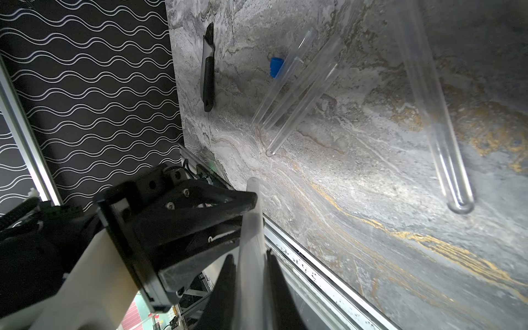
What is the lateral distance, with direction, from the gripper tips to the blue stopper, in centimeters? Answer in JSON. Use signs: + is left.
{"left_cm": -2.4}
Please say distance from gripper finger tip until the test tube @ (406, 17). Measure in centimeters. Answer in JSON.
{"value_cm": 19.2}
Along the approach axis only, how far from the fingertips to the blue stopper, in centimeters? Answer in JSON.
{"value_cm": 20.5}
